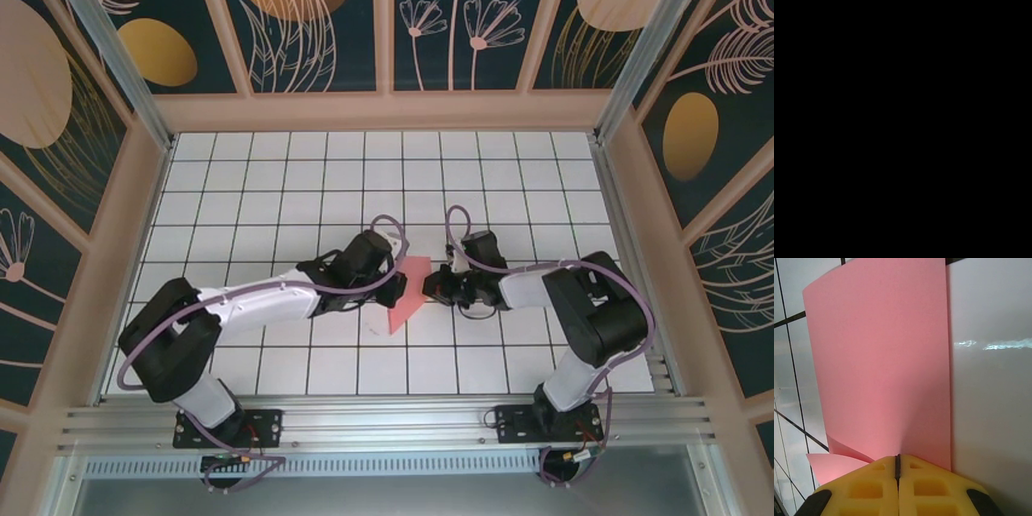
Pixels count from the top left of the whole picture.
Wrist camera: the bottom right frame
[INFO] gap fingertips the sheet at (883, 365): 4.5 cm
